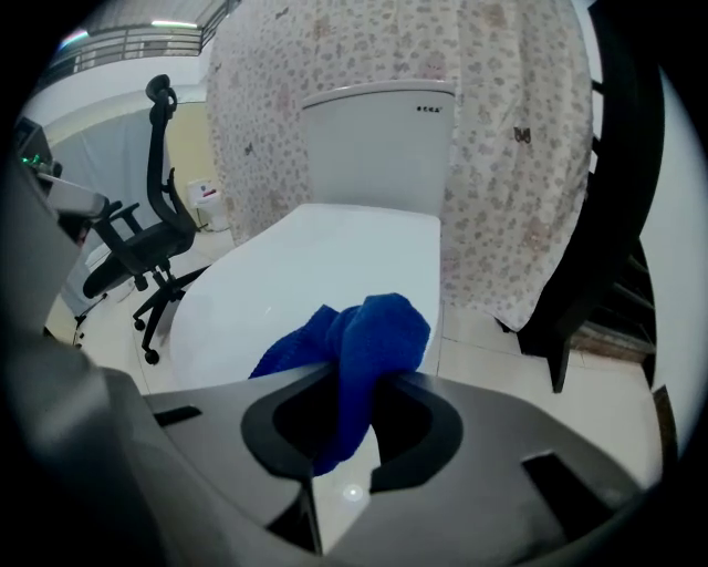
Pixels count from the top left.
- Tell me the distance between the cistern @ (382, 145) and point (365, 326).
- Approximately 14.7 inches.
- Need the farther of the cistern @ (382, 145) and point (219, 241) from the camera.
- Point (219, 241).
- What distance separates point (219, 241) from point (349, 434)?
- Approximately 72.8 inches.
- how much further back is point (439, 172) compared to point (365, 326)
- Approximately 7.5 inches.
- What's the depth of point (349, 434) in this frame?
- Approximately 3.3 inches.
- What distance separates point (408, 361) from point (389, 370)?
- Approximately 0.5 inches.
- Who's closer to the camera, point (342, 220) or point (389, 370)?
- Point (389, 370).
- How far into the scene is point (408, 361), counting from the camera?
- Approximately 3.5 inches.
